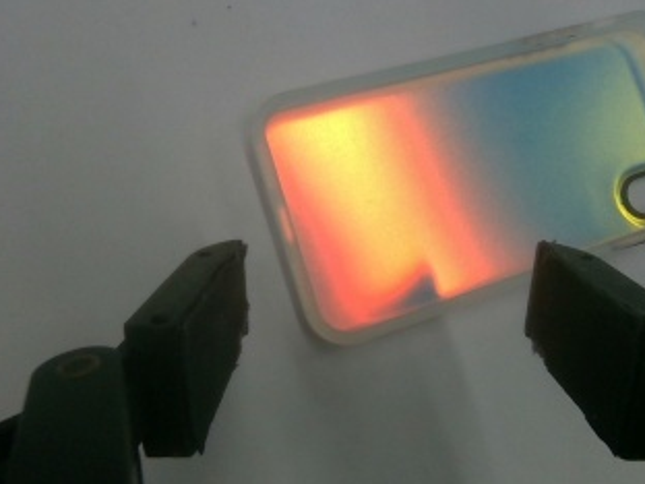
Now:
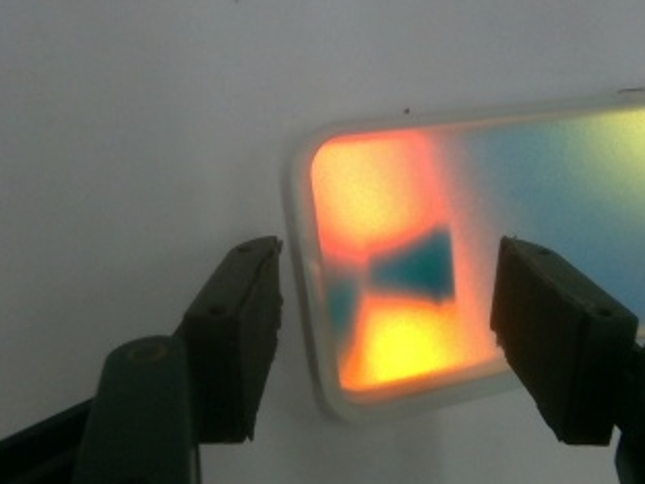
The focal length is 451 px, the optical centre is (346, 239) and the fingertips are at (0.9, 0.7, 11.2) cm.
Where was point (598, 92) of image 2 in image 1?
[507, 39]
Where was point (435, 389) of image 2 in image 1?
[431, 305]
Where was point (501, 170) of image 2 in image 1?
[437, 120]
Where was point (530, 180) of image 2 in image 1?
[464, 125]
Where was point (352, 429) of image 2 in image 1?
[345, 350]
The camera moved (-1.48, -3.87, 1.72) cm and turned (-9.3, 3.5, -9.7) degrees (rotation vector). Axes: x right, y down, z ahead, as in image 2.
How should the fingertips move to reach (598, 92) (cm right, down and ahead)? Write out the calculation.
Same point in image 1: (507, 39)
Lens distortion: small
Corrected for the turn = (507, 39) rotated by (9.3, -3.5, 9.7) degrees = (528, -19)
Disparity in y = -19 - 92 = -111 px
Pixels from centre = -19 - 239 = -258 px
Depth = (focal length * move down - pixels from centre * move ahead) / disparity = (451 * (-3.87) - (-258) * 1.72) / (-111) = (-1745.37 - (-443.76)) / (-111) = -1301.61 / (-111) = 11.7 cm
Right of the camera = (x - centre x) * depth / focal length = (598 - 346) * 11.7 / 451 = 6.5 cm
Down from the camera = (y - centre y) * depth / focal length = (92 - 239) * 11.7 / 451 = -3.8 cm
Offset = (right, down, depth) - fingertips = (6.5, -3.8, 11.7) - (0.9, 0.7, 11.2) = (5.6, -4.5, 0.5) cm
Would the fingertips close on that exact spot? no
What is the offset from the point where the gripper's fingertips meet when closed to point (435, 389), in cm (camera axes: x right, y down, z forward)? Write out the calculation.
Same point in image 1: (431, 305)
Lens distortion: small
Corrected for the turn = (431, 305) rotated by (9.3, -3.5, 9.7) degrees = (396, 242)
Disparity in y = 242 - 389 = -147 px
Pixels from centre = 242 - 239 = 3 px
Depth = (focal length * move down - pixels from centre * move ahead) / disparity = (451 * (-3.87) - 3 * 1.72) / (-147) = (-1745.37 - 5.16) / (-147) = -1750.53 / (-147) = 11.9 cm
Right of the camera = (x - centre x) * depth / focal length = (435 - 346) * 11.9 / 451 = 2.3 cm
Down from the camera = (y - centre y) * depth / focal length = (389 - 239) * 11.9 / 451 = 4.0 cm
Offset = (right, down, depth) - fingertips = (2.3, 4.0, 11.9) - (0.9, 0.7, 11.2) = (1.4, 3.3, 0.7) cm
Would the fingertips close on that exact spot? no
